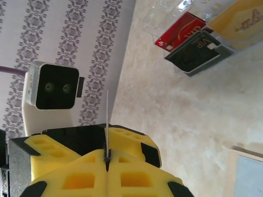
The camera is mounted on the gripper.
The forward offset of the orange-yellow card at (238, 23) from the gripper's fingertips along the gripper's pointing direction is 18.1 cm.
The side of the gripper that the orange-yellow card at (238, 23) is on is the right.
